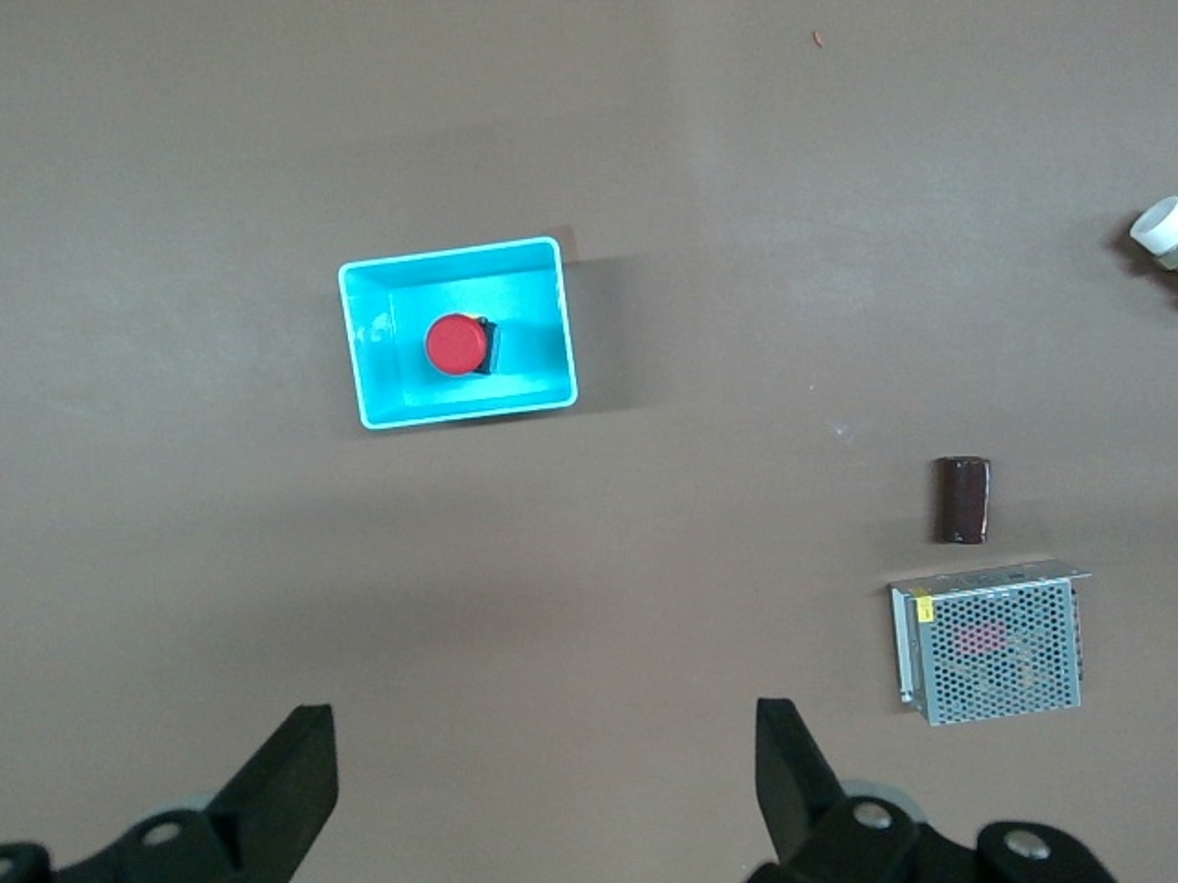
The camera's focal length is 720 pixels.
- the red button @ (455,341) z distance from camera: 45.1 centimetres
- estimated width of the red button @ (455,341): 3.8 centimetres
